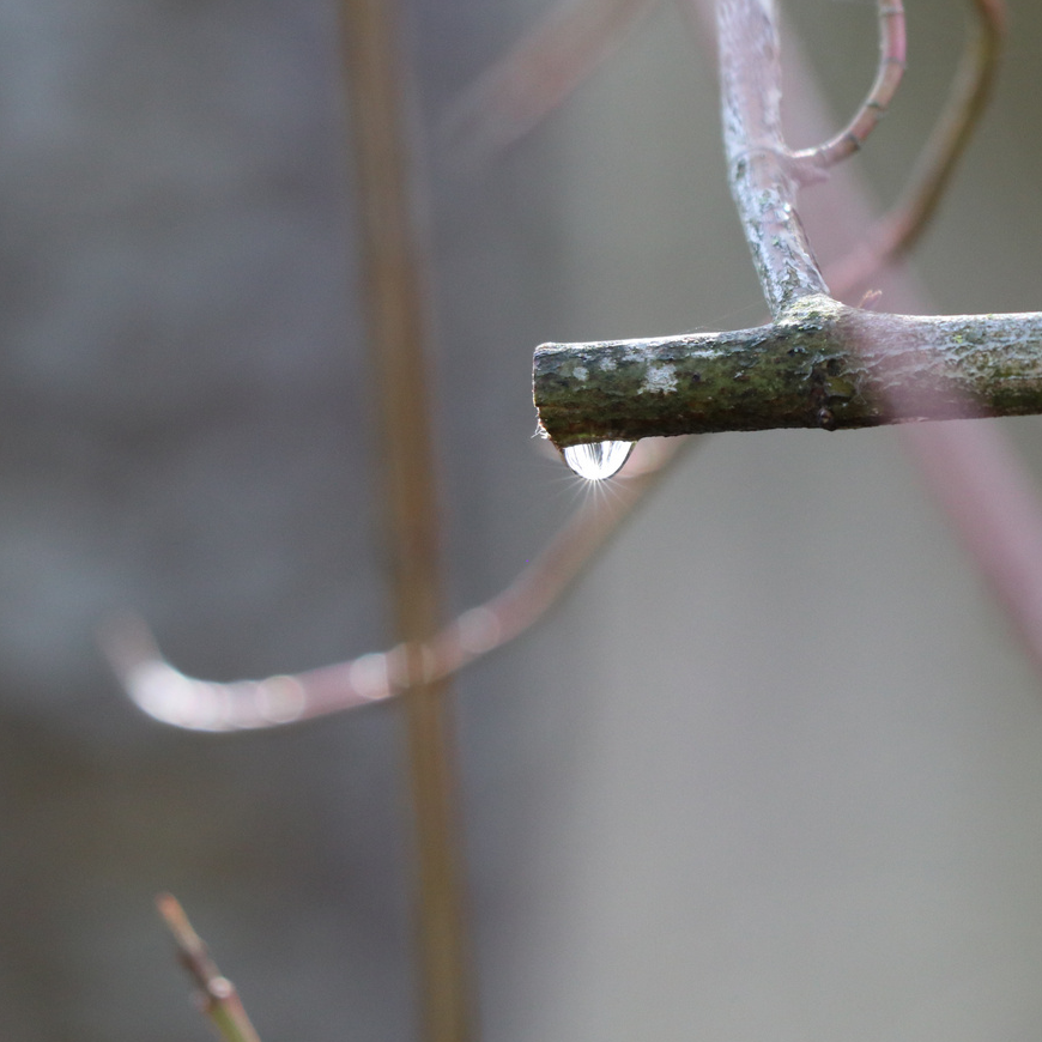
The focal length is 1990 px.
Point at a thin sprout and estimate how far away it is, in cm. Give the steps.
Pixel: (386, 667)
Edges: (158, 720), (689, 440)
Size in pixels = √((689 - 158)² + (720 - 440)²) = 600 px
Actual size ≈ 4.0 cm
Depth = focal length · actual size / size in pixels = 1990 · 4.0 / 600 = 13.3 cm
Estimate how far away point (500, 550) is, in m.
0.160
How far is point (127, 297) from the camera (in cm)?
14.2
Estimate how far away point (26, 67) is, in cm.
14.0
